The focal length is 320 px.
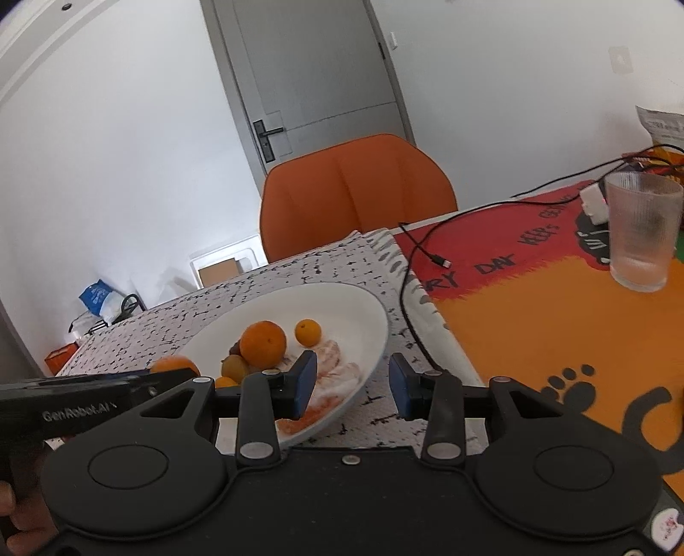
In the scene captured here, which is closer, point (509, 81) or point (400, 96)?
point (509, 81)

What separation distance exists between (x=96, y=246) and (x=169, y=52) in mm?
1262

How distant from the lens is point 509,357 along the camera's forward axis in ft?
0.705

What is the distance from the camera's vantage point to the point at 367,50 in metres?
1.374

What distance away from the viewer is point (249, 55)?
4.252ft

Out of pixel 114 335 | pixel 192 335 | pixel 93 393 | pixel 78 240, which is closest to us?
pixel 93 393

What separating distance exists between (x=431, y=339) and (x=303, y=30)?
175.4 centimetres

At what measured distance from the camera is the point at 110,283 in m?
1.664

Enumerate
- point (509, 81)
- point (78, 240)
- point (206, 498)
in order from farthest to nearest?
1. point (78, 240)
2. point (509, 81)
3. point (206, 498)

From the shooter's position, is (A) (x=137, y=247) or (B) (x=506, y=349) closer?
(B) (x=506, y=349)

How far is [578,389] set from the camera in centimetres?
16.5

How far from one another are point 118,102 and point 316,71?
1.178 meters

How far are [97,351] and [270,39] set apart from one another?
1.637 metres

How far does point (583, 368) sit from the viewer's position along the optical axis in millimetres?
177

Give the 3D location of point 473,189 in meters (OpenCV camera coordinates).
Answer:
(0.491, -0.377, 1.182)

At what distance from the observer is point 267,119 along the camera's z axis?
146.0 cm

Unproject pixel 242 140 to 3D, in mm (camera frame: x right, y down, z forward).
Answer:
(-568, -739, 1480)

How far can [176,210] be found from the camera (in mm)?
1579

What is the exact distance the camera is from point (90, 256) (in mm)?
1572

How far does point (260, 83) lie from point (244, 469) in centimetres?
175.9

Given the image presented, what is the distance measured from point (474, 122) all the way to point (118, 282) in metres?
2.145

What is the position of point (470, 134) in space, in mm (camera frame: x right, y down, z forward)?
(438, -546, 1024)
